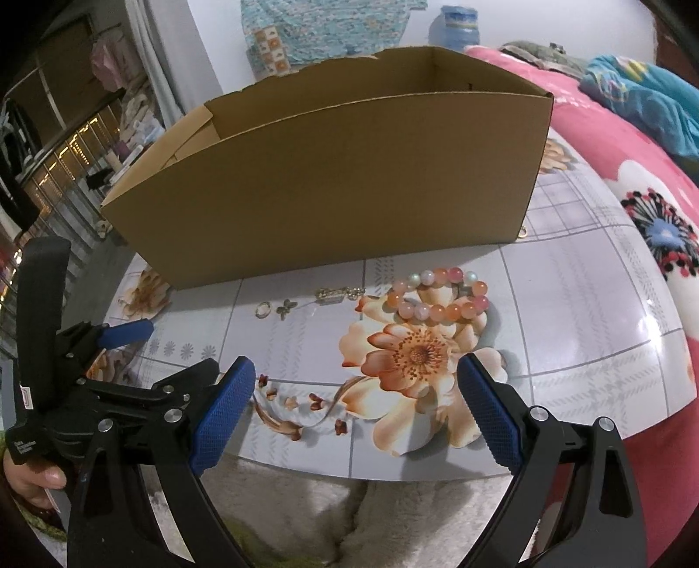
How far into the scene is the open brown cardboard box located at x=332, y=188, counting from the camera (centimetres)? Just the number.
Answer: 13.5
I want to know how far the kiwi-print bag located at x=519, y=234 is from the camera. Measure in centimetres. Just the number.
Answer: not visible
